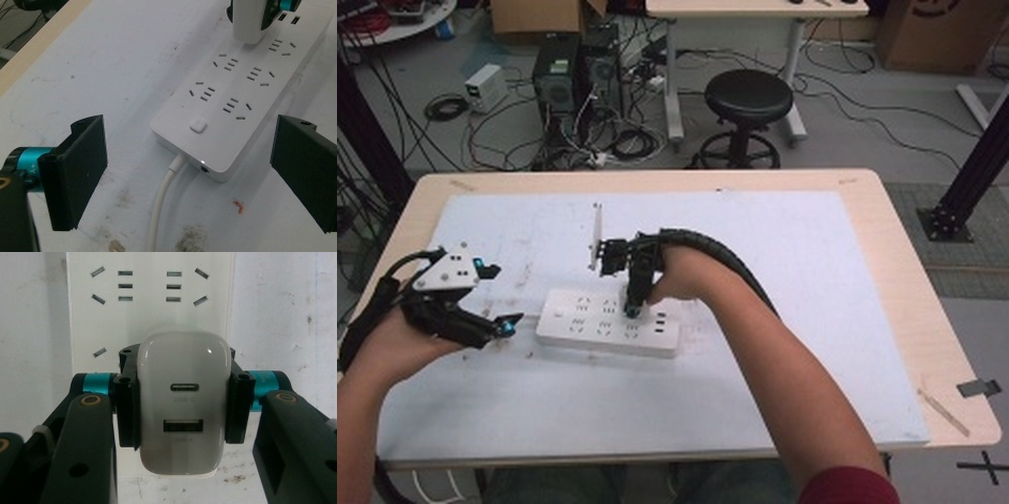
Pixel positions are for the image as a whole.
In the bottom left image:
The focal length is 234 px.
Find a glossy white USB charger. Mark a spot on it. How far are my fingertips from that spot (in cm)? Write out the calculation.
Where the fingertips would meet: pixel (174, 389), depth ≈ 11.2 cm
Glossy white USB charger: pixel (183, 402), depth ≈ 8.4 cm
Forward = object depth - fingertip depth = 8.4 - 11.2 = -2.8 cm
Right of the fingertips ≈ 0.1 cm
Down from the fingertips ≈ 0.3 cm
Straight-line distance = √(forward² + right² + down²) = √((-2.8)² + 0.1² + 0.3²) = 2.8 cm
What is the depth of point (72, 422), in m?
0.06
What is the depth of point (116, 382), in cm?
7.9
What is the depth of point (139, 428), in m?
0.09
